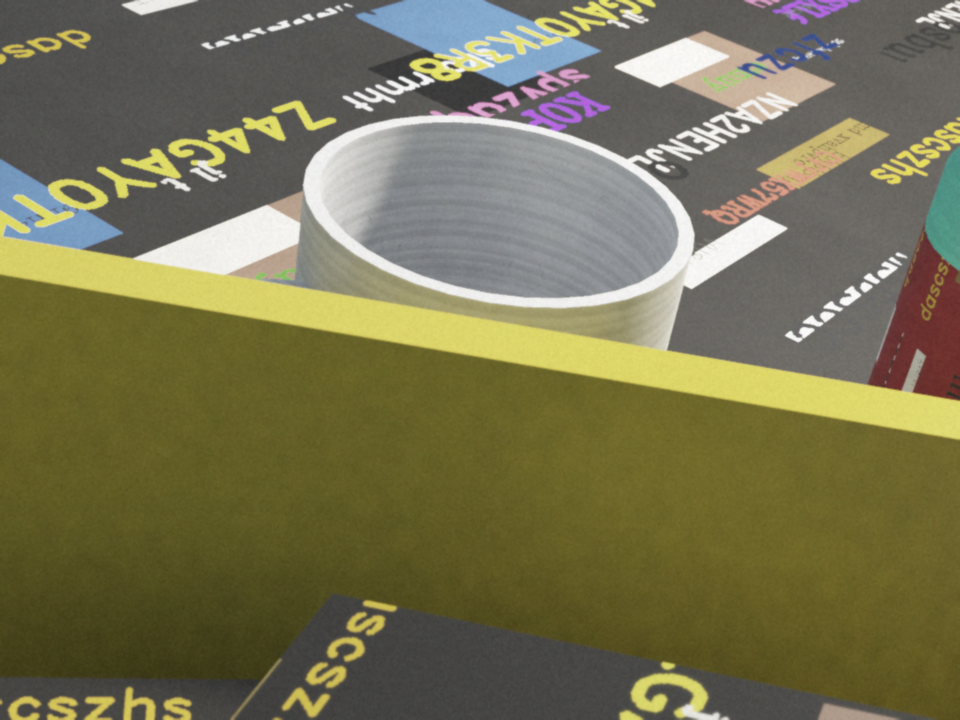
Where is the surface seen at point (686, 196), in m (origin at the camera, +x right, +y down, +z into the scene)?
(0.076, -0.060, 0.556)

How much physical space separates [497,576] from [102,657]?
73 millimetres

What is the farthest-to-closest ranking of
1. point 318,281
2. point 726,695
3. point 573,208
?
point 573,208
point 318,281
point 726,695

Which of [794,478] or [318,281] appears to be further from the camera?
[318,281]

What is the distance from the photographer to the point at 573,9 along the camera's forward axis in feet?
2.306

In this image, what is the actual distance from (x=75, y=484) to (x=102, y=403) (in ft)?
0.058

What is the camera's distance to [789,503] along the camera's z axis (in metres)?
0.235

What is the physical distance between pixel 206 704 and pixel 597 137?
0.404m

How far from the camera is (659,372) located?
0.229m

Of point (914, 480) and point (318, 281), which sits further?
point (318, 281)

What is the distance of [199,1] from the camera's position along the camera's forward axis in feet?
2.108

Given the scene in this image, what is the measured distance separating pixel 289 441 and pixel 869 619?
3.87 inches

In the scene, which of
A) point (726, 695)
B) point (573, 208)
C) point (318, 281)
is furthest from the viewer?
point (573, 208)

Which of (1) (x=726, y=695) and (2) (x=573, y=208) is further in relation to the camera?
(2) (x=573, y=208)

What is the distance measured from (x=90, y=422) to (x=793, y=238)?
0.353m

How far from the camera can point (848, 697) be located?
10.08 inches

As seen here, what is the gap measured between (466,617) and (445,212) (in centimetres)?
11.9

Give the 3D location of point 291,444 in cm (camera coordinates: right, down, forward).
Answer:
(-3.0, 1.3, 23.7)

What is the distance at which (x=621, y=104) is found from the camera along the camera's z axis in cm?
61.8

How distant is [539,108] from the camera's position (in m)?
0.603

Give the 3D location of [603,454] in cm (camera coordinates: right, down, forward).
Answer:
(1.9, 1.5, 23.3)

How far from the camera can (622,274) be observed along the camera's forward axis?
33.4 cm

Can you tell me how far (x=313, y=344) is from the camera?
0.226m
